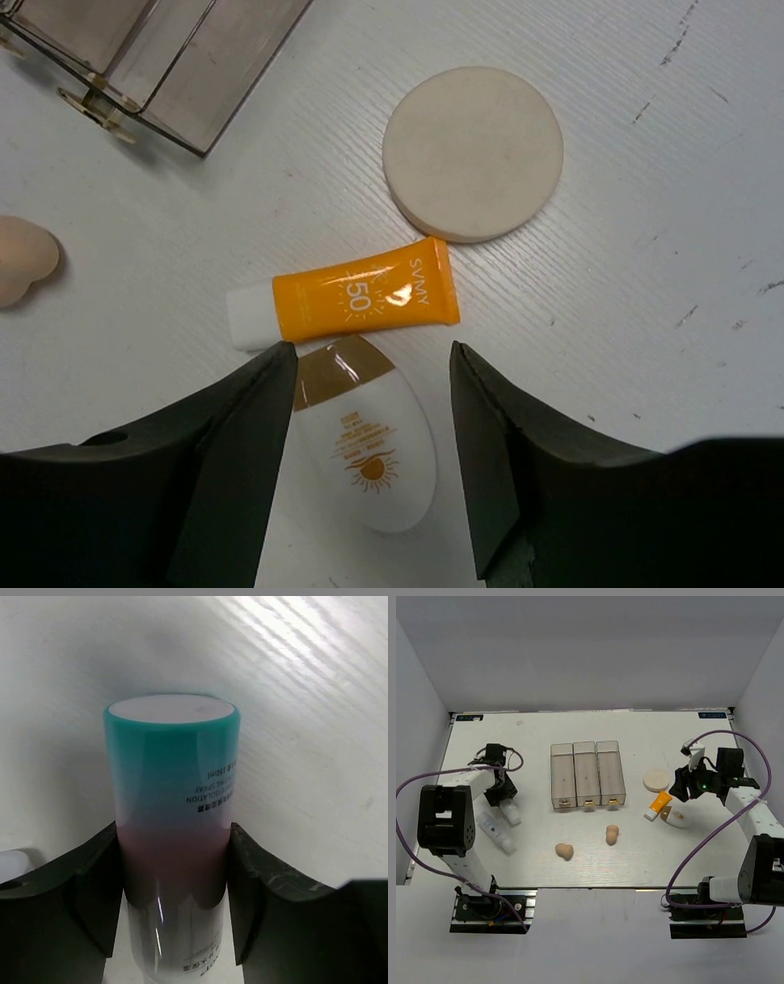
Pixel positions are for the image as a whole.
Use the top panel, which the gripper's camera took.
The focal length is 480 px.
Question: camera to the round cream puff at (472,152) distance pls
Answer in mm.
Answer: ~235 millimeters.

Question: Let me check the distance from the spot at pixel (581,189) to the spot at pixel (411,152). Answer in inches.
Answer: ~3.5 inches.

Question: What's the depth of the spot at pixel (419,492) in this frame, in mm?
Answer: ~233 millimeters.

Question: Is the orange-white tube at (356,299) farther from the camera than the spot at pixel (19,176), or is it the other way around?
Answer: The spot at pixel (19,176).

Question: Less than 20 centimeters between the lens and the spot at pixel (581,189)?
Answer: Nope.

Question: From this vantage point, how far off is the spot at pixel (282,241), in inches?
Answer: ~10.2 inches.

